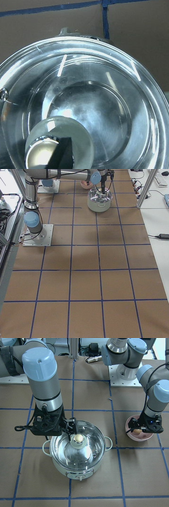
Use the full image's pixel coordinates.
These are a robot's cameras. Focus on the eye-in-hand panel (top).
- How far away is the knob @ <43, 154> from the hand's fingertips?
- ~8.3 centimeters
